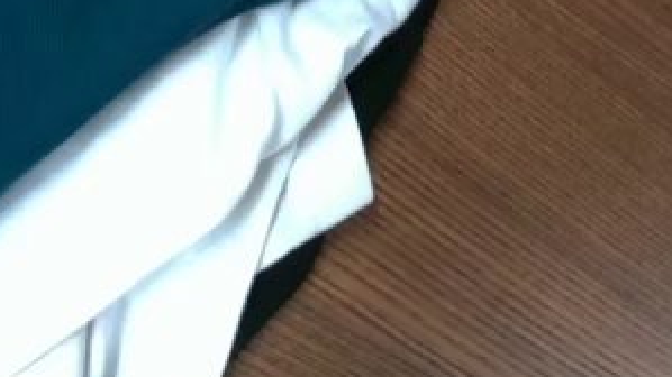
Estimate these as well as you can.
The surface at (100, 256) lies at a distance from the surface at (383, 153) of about 8.1 centimeters.
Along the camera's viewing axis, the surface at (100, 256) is 16.8 centimeters out.
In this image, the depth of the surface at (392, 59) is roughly 19.8 centimeters.
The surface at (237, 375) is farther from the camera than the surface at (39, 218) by 3.5 centimeters.
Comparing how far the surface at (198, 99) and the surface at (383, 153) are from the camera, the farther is the surface at (383, 153).
